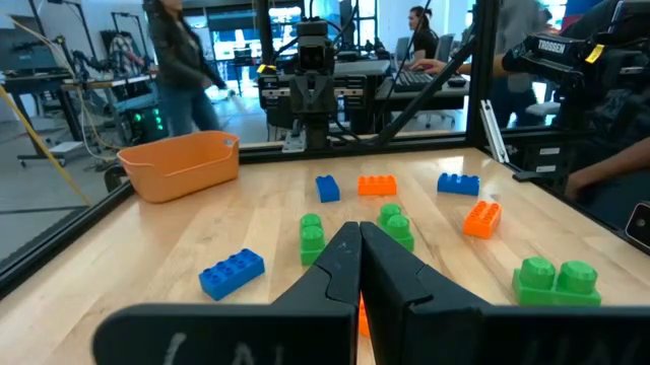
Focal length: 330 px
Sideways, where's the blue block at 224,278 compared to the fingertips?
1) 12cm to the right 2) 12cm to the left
2
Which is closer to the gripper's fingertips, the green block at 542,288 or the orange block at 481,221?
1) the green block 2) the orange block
1
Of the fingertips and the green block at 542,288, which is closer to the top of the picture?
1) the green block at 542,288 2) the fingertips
2
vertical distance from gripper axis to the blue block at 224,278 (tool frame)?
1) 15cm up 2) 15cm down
2
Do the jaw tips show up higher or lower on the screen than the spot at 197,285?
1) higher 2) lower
1
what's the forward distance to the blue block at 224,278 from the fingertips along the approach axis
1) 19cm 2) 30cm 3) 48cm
1
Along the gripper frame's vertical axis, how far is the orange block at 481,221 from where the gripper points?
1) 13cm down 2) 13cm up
1
